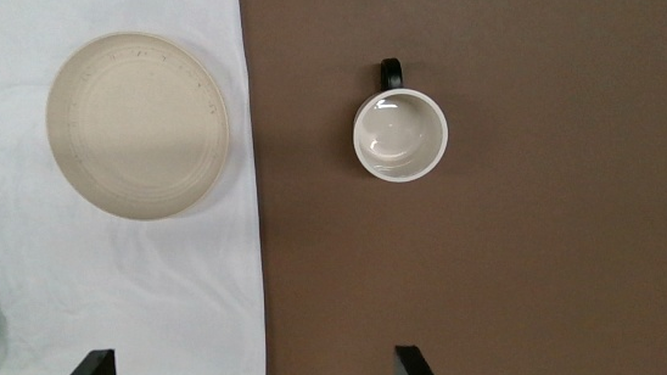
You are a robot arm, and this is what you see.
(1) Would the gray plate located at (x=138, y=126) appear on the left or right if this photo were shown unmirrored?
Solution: left
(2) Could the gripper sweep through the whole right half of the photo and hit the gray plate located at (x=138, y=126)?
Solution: no
